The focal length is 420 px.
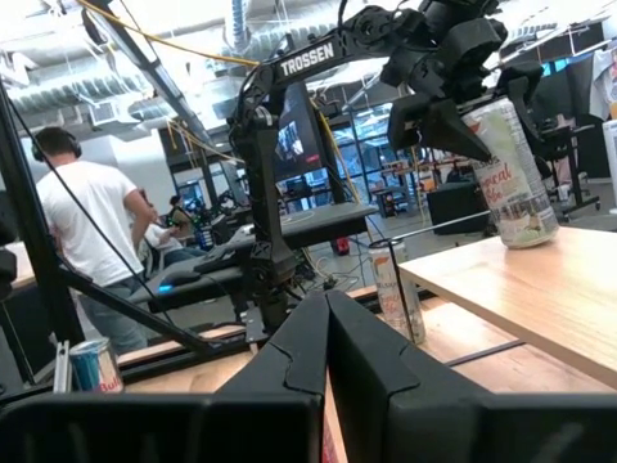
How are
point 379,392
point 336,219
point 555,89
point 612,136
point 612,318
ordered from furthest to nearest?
point 555,89 > point 612,136 > point 336,219 > point 612,318 > point 379,392

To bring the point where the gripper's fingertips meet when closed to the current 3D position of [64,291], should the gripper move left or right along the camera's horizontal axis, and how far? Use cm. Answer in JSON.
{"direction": "left", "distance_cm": 42.9}

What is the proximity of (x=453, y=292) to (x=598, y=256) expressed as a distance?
0.130 metres

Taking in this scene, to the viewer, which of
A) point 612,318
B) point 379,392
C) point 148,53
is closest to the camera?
point 379,392

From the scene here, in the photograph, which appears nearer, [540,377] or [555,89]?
[540,377]

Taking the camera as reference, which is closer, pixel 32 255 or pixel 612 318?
pixel 612 318

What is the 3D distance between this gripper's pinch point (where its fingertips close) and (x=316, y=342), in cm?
3.5

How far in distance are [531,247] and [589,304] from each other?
168mm

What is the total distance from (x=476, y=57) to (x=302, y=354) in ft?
1.589

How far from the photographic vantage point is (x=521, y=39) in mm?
4982

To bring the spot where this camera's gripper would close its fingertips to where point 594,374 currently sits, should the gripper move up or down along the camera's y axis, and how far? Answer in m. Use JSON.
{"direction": "down", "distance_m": 0.055}

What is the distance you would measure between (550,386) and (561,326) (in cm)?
24.4

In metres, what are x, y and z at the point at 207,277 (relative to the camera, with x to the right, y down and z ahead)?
(-0.319, 0.143, 1.298)

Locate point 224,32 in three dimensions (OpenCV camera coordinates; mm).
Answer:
(-849, -1986, 4135)

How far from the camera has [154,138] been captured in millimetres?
4835

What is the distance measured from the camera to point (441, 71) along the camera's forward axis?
482 mm

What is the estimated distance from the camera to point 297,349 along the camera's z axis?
0.236 feet

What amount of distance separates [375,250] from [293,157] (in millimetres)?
818

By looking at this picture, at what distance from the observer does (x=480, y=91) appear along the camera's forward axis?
1.594ft

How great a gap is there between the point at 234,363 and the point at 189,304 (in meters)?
0.546

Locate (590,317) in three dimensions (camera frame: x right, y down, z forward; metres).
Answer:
(0.178, 0.054, 0.270)

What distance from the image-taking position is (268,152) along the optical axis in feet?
2.311

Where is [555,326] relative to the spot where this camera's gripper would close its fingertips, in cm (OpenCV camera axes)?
(15.1, 4.1, 16.0)

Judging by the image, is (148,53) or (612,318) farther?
(148,53)

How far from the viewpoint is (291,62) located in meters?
0.621

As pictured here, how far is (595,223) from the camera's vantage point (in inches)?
156.27

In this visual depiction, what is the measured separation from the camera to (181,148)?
488.3cm
